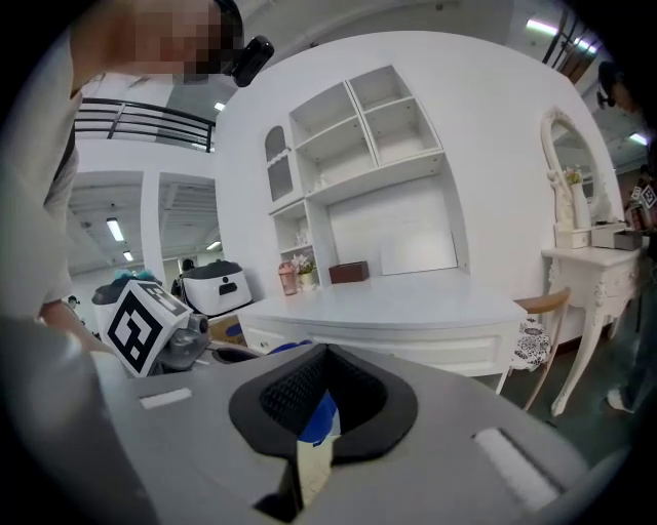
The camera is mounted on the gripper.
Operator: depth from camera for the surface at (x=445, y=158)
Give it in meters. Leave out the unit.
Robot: 0.485
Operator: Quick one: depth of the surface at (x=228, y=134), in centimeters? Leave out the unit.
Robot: 150.9
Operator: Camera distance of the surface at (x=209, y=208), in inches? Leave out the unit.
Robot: 111.8
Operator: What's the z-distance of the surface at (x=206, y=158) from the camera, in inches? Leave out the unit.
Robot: 64.9
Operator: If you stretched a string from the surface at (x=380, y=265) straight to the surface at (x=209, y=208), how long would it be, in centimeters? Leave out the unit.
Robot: 375.2
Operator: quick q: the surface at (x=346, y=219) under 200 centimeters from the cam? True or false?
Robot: true
